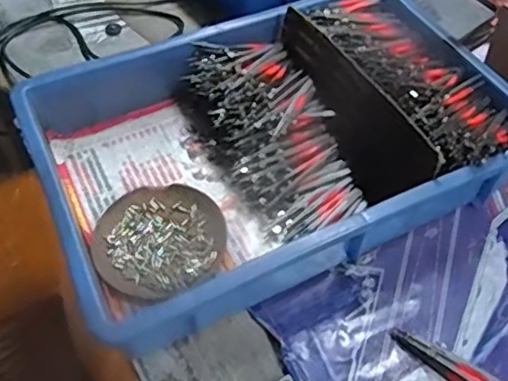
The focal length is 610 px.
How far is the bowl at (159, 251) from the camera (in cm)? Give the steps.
Opposite edges: (89, 244), (226, 243)
True size ≈ 12.2 cm
Size in pixels = √((226 − 89)² + (244 − 243)²) = 137 px
Depth = focal length × true size / size in pixels = 610 × 12.2 / 137 = 54.3 cm
